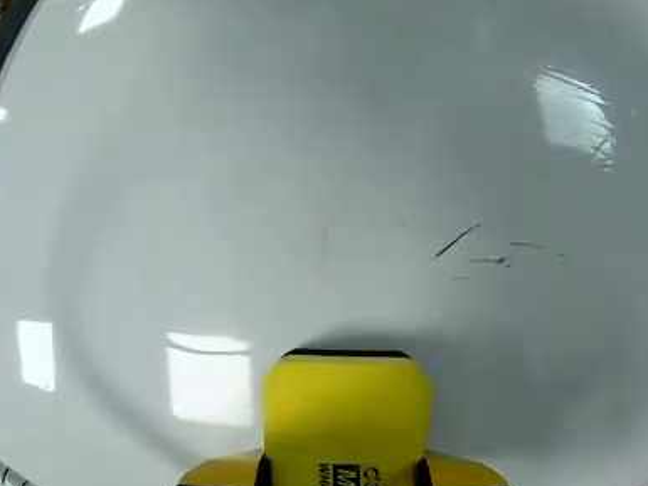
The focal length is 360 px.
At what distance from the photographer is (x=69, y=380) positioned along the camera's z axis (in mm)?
135

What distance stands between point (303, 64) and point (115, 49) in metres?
0.126

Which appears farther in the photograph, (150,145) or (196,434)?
(150,145)

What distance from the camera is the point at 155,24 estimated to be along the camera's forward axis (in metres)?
0.163

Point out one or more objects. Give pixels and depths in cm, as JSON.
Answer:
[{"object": "board", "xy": [302, 142], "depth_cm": 13.6}, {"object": "eraser", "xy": [345, 481], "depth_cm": 8.1}]

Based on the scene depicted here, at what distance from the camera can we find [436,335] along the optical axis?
11.8 cm

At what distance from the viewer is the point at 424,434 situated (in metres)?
0.084

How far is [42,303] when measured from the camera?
0.144 m

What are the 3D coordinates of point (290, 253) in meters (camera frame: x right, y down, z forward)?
(-0.012, 0.004, 0.129)

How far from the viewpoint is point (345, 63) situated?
0.460 feet

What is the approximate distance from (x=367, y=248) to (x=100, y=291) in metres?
0.120

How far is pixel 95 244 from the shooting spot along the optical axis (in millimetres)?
143

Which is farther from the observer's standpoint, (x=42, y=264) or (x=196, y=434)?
(x=42, y=264)

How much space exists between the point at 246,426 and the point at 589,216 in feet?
0.536

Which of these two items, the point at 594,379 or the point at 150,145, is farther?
the point at 150,145

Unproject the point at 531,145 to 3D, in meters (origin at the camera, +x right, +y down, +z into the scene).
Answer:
(0.083, -0.044, 0.125)

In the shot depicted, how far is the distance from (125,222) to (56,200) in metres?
0.059

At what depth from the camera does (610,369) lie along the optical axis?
4.13 inches
